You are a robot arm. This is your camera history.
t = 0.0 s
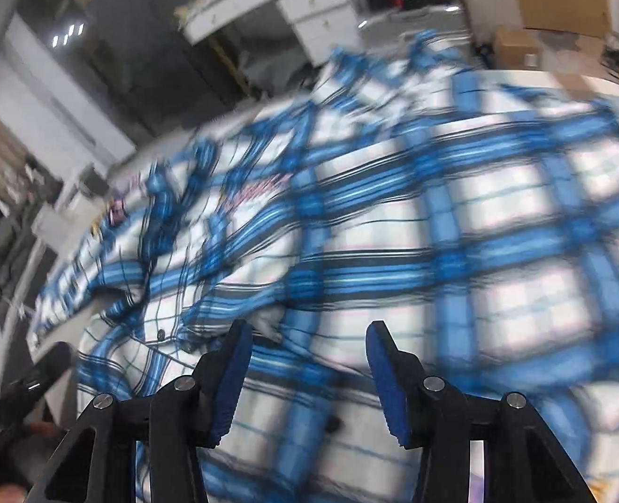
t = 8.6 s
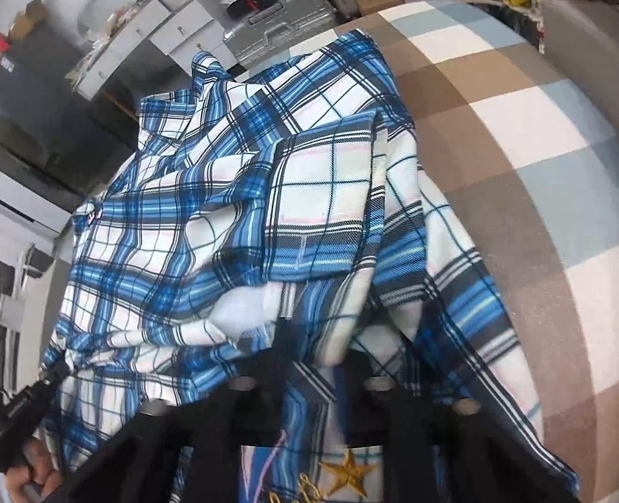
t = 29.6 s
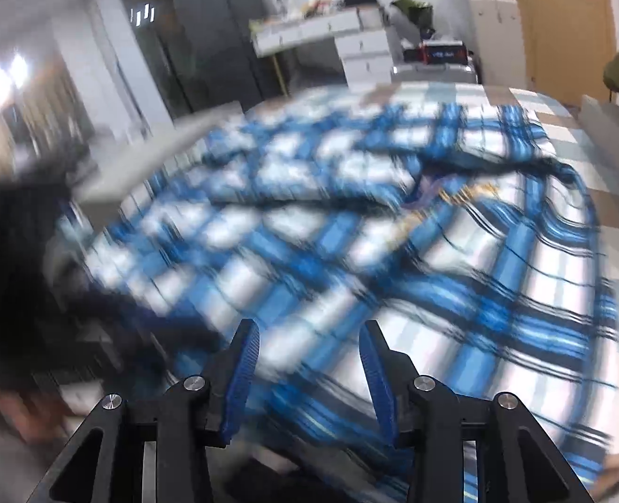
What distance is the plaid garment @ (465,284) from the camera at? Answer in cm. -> 15
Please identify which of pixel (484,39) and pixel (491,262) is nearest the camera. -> pixel (491,262)
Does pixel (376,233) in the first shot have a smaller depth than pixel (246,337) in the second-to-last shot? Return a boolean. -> False
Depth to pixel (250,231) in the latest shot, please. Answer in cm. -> 25
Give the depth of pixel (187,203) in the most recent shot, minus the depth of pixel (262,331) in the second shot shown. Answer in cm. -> 19
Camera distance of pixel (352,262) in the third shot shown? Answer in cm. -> 19
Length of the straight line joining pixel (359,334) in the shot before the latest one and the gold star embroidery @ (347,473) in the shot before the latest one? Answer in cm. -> 7
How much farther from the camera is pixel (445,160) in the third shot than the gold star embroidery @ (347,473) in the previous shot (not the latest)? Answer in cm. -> 13
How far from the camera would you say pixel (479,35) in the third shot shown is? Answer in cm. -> 101
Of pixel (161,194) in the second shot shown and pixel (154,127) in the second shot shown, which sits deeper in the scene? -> pixel (154,127) in the second shot shown
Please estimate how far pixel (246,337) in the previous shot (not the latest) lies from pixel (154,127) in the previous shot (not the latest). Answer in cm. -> 34
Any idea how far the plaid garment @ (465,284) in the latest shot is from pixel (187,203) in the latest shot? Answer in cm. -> 31
